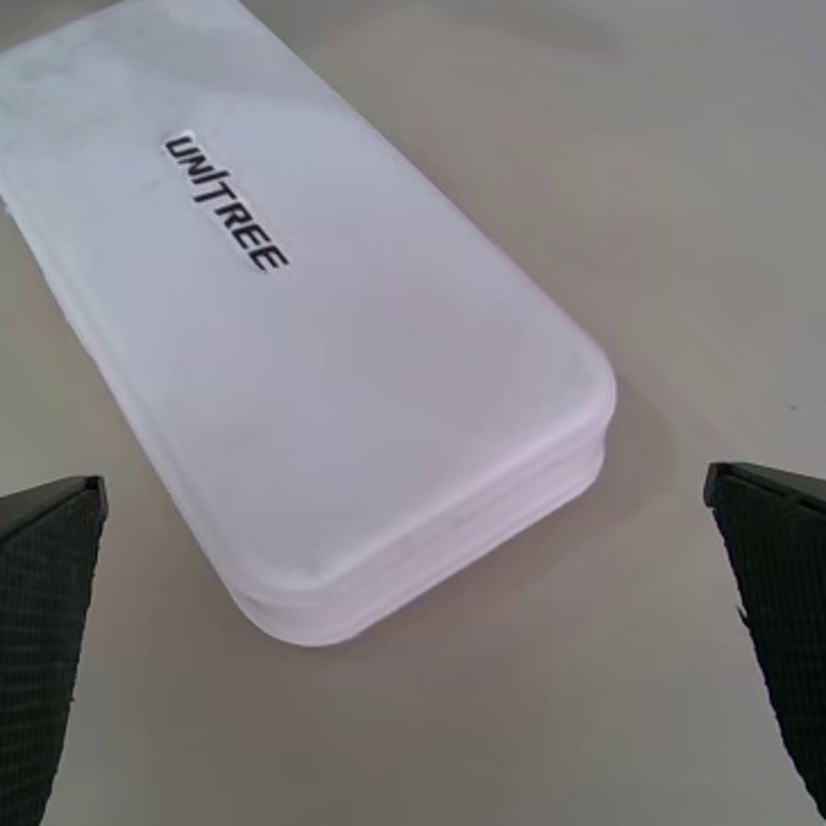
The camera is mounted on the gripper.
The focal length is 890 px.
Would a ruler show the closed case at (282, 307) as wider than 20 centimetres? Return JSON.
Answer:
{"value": false}
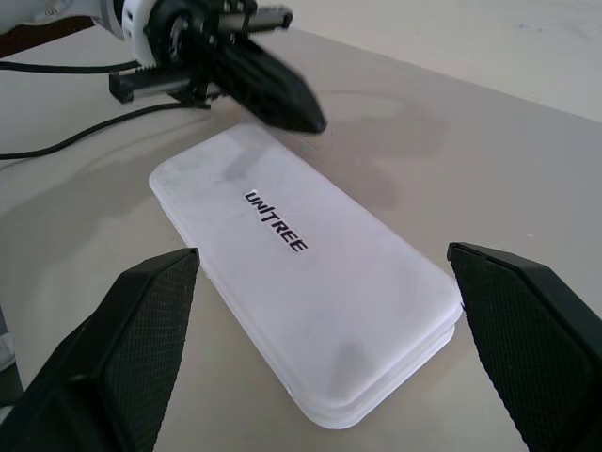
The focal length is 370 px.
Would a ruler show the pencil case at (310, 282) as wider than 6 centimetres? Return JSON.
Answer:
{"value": true}
